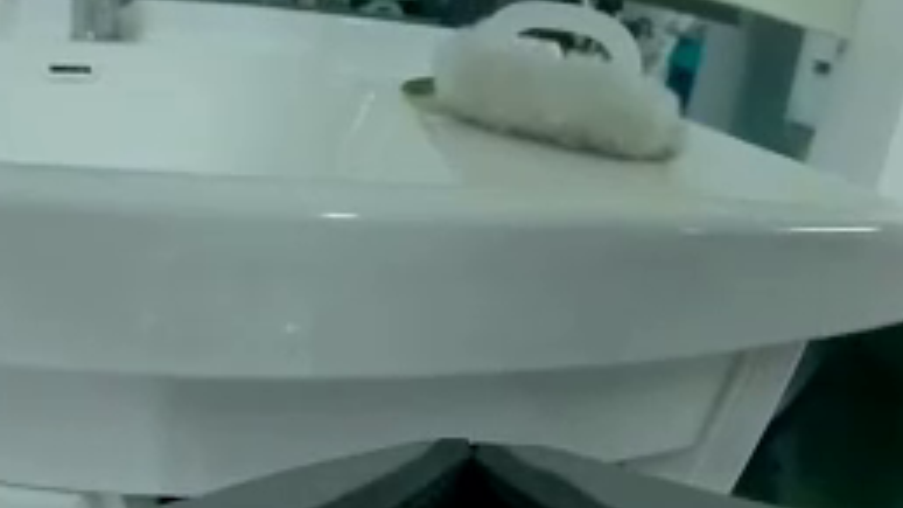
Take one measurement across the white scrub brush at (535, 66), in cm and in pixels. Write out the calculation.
Physical span ≈ 16.7 cm
Opposite edges: (444, 43), (678, 104)
Apparent span = sqrt((678 - 444)^2 + (104 - 43)^2) = 242 px
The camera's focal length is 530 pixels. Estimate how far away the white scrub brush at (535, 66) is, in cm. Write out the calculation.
Distance from the camera = focal length * physical span / apparent span = 530 * 16.7 / 242 = 36.6 cm
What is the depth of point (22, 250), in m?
0.102
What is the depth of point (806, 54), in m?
1.322
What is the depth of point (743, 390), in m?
0.238
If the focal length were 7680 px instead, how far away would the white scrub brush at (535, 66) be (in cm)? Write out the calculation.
Distance from the camera = focal length * physical span / apparent span = 7680 * 16.7 / 242 = 530.0 cm
